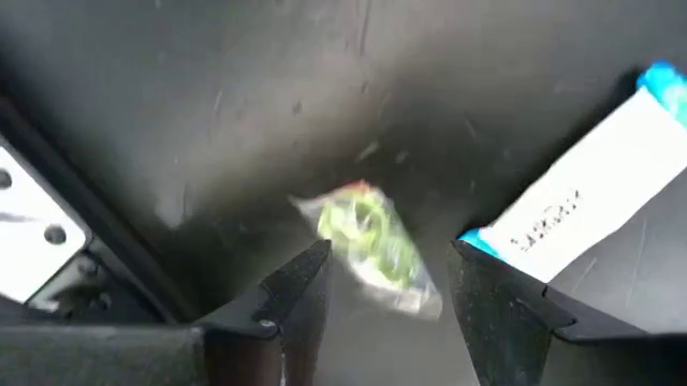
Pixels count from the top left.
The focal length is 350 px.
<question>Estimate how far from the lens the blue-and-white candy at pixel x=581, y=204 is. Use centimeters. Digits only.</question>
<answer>13.2</answer>
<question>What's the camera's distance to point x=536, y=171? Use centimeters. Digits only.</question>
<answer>13.8</answer>
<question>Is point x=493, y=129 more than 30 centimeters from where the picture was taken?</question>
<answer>no</answer>
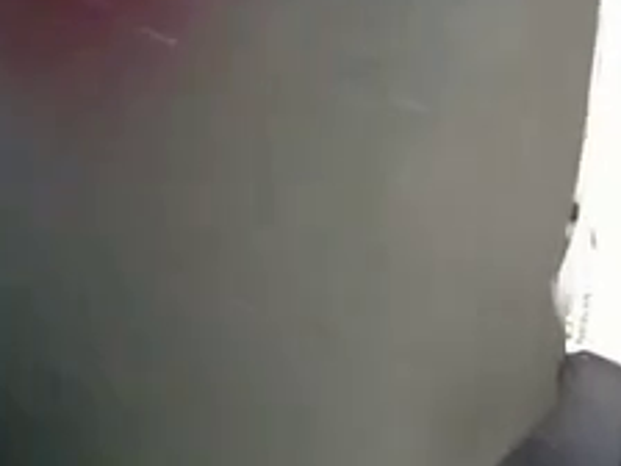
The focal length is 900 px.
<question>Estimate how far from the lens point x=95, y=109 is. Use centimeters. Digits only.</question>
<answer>23.9</answer>
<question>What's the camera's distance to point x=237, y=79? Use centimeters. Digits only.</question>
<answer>22.7</answer>
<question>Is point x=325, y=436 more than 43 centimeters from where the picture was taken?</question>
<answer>no</answer>
